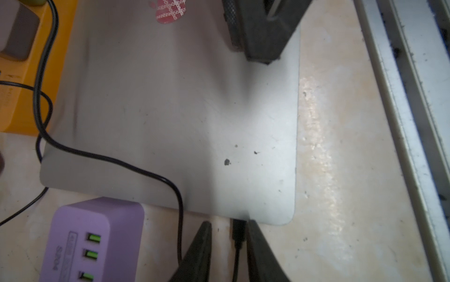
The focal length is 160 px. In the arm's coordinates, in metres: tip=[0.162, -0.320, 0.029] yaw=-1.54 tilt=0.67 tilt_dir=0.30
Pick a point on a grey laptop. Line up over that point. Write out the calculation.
Grey laptop: pixel (170, 109)
Spot straight below the gripper: (230, 222)
Gap right in the image ≈ -0.045 m
Gap up in the image ≈ 0.074 m
Image right, in the arm's axes = (cos(yaw), sin(yaw)) = (cos(-1.54), sin(-1.54)) = (0.031, -1.000)
Image up, in the arm's axes = (-sin(yaw), cos(yaw)) = (1.000, 0.031)
Move = gap right × image right + gap up × image up = -0.045 × (0.031, -1.000) + 0.074 × (1.000, 0.031) = (0.073, 0.047) m
Goal = tip + move = (0.162, -0.320) + (0.073, 0.047) = (0.235, -0.273) m
Length of the move = √(0.073² + 0.047²) = 0.087 m
Lined up already (within 0.02 m)? 0.087 ≥ 0.02, so no
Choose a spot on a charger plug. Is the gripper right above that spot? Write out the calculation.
Charger plug: pixel (239, 230)
Spot straight below the gripper: (230, 222)
Gap right in the image ≈ 0.006 m
Gap up in the image ≈ -0.005 m
Image right, in the arm's axes = (cos(yaw), sin(yaw)) = (cos(-1.54), sin(-1.54)) = (0.031, -1.000)
Image up, in the arm's axes = (-sin(yaw), cos(yaw)) = (1.000, 0.031)
Move = gap right × image right + gap up × image up = 0.006 × (0.031, -1.000) + (-0.005) × (1.000, 0.031) = (-0.005, -0.006) m
Goal = tip + move = (0.162, -0.320) + (-0.005, -0.006) = (0.157, -0.326) m
Length of the move = √((-0.005)² + (-0.006)²) = 0.008 m
Lined up (within 0.02 m)? 0.008 < 0.02, so yes
